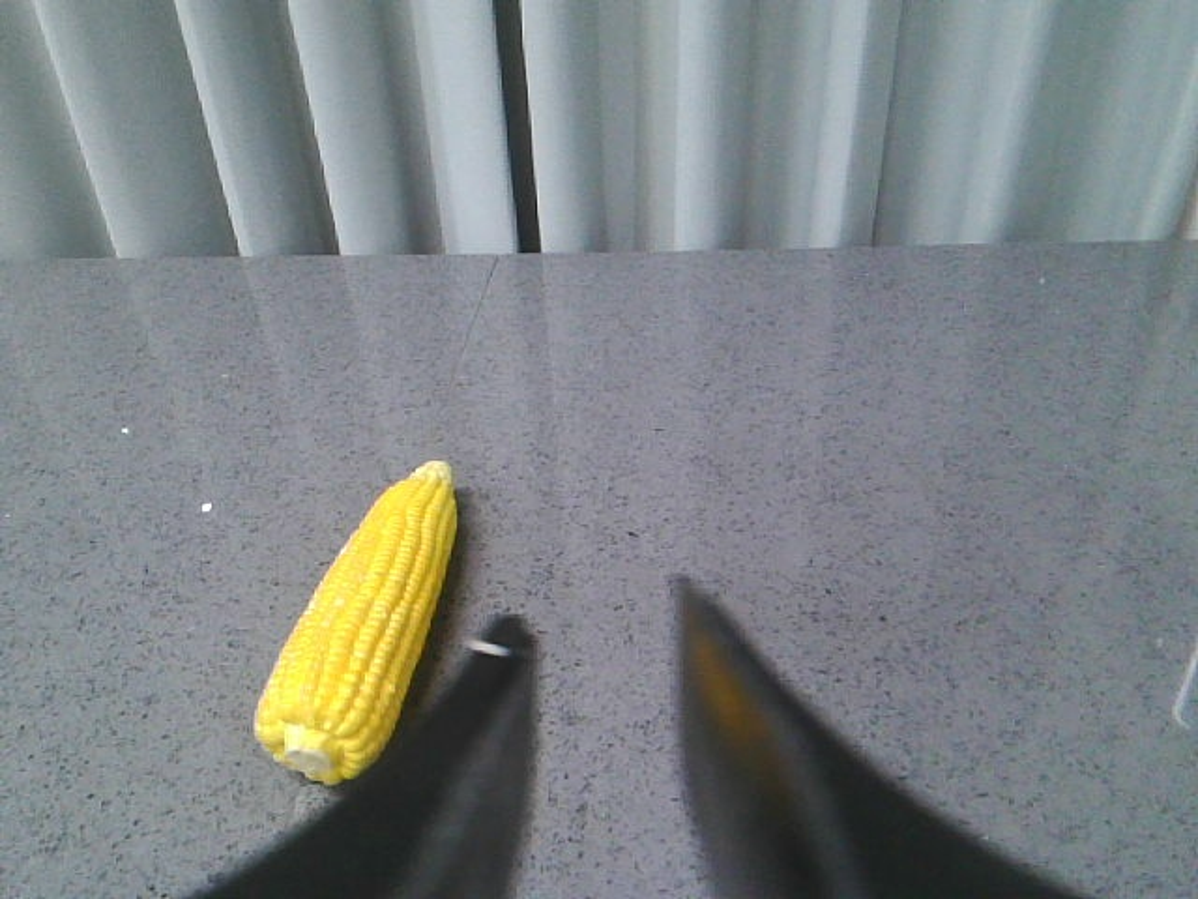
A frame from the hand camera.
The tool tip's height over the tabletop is 21.5 cm.
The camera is 30.6 cm above the tabletop.
